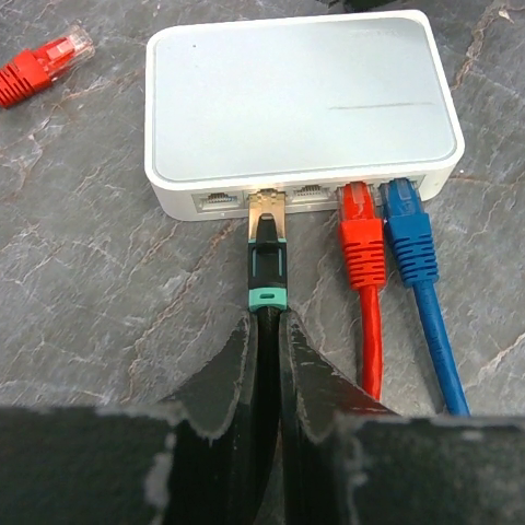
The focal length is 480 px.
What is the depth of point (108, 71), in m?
0.192
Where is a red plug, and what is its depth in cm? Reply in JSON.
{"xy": [33, 70], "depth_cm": 17.8}
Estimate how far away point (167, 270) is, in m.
0.161
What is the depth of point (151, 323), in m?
0.154
